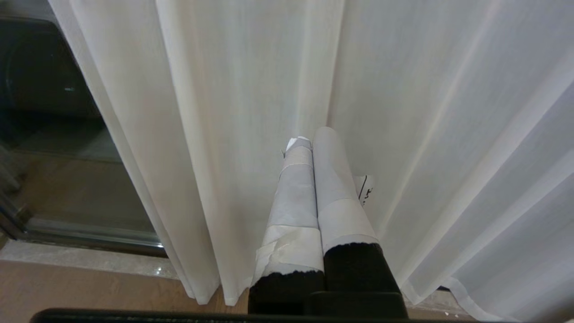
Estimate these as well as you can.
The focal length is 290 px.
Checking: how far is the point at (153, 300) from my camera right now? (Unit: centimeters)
Close to 112 cm.

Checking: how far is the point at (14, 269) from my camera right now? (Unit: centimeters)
Close to 123 cm.

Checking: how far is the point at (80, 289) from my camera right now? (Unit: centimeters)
Close to 116 cm.

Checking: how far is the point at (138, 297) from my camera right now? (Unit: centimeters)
Close to 114 cm.

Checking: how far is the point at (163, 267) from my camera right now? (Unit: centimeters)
Close to 121 cm.

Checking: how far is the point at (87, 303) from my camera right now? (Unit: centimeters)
Close to 111 cm.

